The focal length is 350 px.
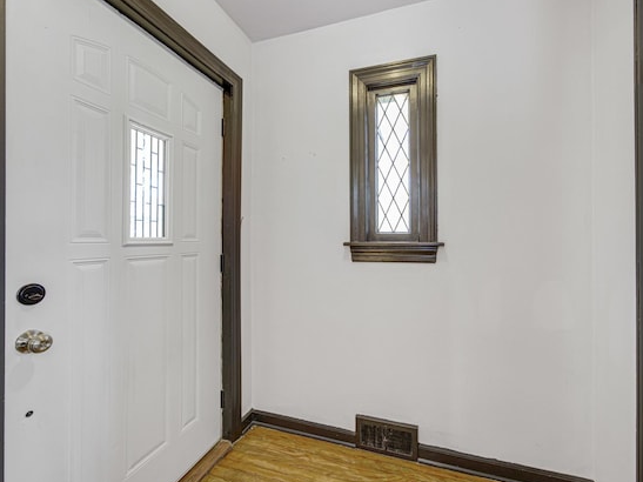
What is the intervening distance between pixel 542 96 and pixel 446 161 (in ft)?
1.71

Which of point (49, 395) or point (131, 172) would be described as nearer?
point (49, 395)

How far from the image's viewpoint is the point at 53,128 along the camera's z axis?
1.09 meters

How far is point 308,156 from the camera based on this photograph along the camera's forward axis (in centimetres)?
215

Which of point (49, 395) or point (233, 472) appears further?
point (233, 472)

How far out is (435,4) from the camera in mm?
1901

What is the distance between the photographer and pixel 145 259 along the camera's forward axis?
1.49 metres

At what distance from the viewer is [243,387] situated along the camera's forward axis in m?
2.17

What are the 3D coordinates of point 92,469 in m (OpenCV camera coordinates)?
(-0.83, 0.83, 1.24)

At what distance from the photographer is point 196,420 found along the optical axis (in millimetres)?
1809

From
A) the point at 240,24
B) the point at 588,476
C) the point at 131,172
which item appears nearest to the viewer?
the point at 131,172

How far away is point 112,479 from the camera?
4.31ft

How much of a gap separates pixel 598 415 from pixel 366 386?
1.08 m

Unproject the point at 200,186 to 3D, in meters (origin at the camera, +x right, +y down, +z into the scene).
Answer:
(-0.65, -0.29, 1.82)

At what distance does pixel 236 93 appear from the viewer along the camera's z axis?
205cm

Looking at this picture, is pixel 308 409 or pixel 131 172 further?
pixel 308 409

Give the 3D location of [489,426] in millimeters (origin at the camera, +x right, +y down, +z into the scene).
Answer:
(855, 946, 1828)

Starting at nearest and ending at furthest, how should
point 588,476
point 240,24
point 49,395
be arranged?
point 49,395
point 588,476
point 240,24

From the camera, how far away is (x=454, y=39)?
1.88 metres

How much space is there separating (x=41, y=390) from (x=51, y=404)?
66mm

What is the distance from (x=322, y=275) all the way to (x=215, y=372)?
0.83 m

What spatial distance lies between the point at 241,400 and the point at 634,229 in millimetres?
2090

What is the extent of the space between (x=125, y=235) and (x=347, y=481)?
1.57m
